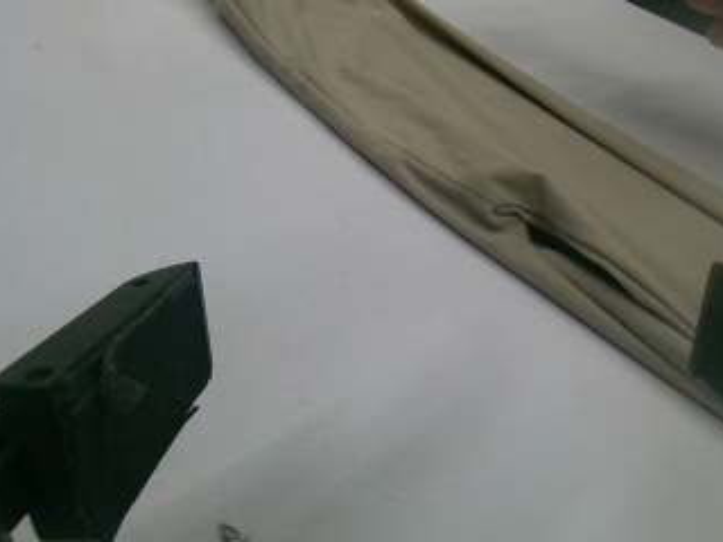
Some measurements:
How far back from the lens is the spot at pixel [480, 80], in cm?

It's about 31 cm away.

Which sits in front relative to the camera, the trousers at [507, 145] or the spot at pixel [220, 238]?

Should be the spot at pixel [220, 238].

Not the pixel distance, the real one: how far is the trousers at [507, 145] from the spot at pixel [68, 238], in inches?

The distance is about 8 in.

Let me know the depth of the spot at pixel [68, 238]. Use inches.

Its depth is about 7 in.

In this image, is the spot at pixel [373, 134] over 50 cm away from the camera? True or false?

false

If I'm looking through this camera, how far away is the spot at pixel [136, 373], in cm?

It's roughly 7 cm from the lens.

